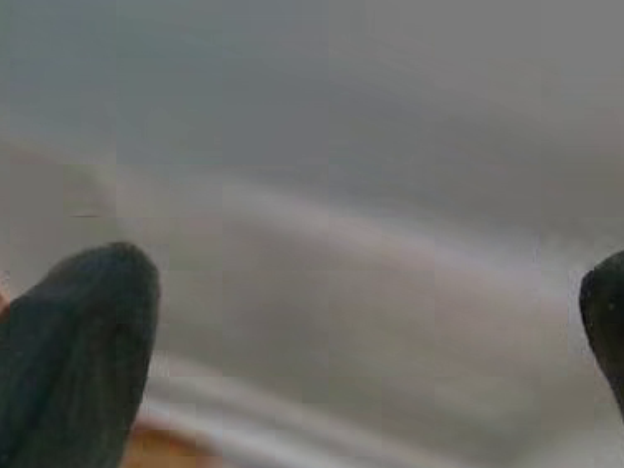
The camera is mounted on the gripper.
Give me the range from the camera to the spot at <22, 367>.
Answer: 6.5 cm, roughly.
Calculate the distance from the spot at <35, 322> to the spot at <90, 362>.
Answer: Around 0.7 cm.
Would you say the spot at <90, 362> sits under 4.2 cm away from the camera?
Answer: Nope
